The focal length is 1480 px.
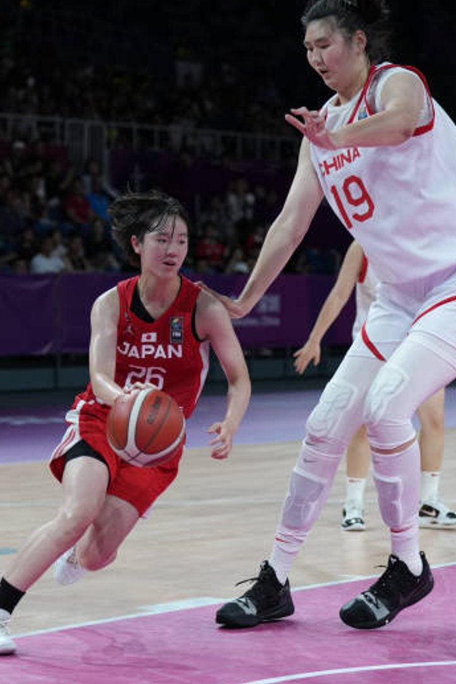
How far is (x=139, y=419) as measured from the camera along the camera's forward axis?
5.33 m

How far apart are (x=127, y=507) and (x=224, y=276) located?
45.4 feet

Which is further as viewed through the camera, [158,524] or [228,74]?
[228,74]

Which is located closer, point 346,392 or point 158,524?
point 346,392

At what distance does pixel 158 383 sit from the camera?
5.94m

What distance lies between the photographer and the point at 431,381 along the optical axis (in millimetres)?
5574

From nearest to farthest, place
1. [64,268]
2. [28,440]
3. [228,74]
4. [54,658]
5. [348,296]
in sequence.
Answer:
[54,658], [348,296], [28,440], [64,268], [228,74]

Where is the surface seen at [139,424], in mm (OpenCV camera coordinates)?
(-317, 298, 5321)

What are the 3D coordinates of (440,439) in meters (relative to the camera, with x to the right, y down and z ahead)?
(1.25, 0.58, 8.71)

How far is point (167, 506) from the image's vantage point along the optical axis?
9268mm

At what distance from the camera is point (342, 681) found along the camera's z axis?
4.97 meters

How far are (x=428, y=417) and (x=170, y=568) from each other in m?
2.19

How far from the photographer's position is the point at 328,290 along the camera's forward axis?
69.5 feet

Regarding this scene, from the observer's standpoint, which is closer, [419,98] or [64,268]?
[419,98]

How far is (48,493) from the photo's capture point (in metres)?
9.77

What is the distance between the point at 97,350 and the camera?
226 inches

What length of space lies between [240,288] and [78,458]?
46.3 ft

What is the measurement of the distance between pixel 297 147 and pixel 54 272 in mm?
10203

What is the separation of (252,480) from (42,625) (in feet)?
16.1

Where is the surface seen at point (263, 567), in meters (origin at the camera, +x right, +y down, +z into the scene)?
(0.14, 0.93, 6.06)

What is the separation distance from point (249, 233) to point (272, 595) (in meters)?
16.1

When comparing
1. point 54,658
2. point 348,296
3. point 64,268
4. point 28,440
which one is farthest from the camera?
point 64,268

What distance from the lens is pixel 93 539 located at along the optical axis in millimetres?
5814
